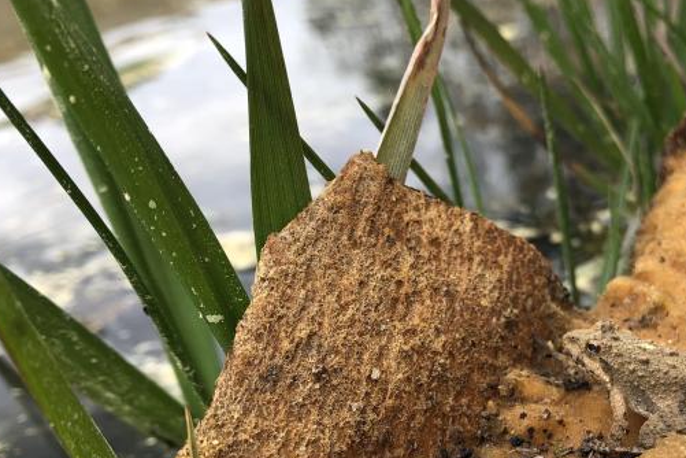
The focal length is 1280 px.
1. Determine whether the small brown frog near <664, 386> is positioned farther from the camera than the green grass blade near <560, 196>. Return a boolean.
false
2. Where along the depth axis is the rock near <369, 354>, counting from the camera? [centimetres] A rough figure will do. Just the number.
16
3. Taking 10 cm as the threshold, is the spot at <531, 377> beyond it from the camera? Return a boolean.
true
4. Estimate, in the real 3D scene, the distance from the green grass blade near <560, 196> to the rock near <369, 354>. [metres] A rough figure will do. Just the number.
0.07
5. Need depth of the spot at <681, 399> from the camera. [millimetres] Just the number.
160
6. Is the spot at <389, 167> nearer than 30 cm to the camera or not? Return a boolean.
true
